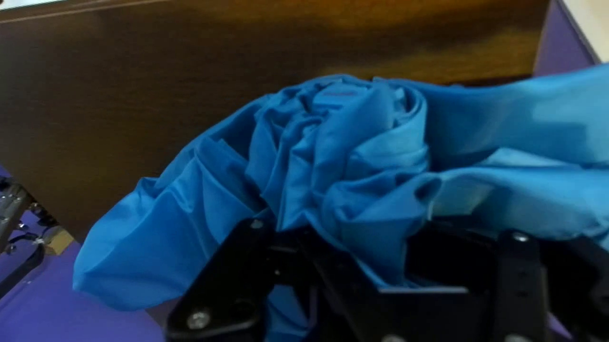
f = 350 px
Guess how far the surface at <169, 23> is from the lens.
I'd say 0.153 meters.
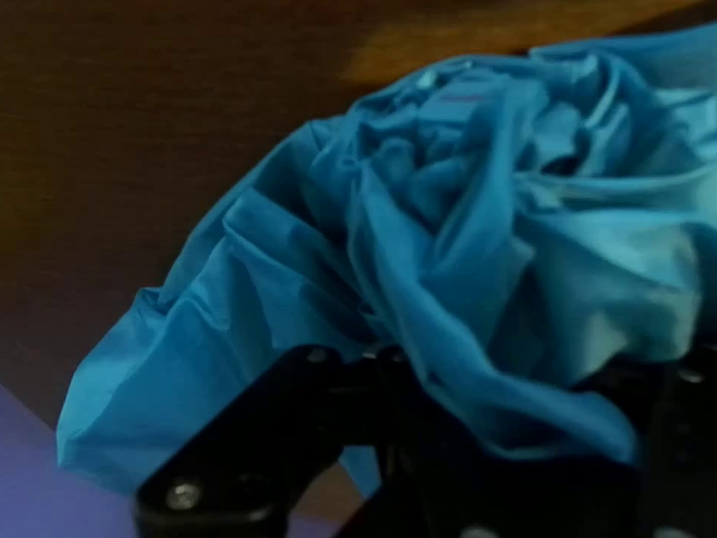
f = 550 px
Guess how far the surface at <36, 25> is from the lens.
I'd say 0.149 meters.
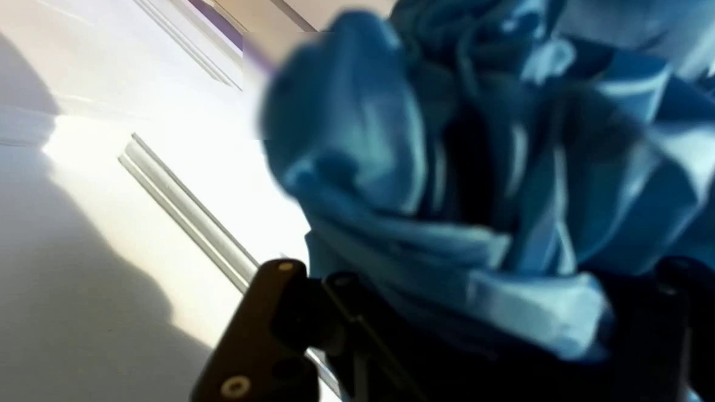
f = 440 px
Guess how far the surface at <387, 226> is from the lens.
I'd say 0.104 meters.
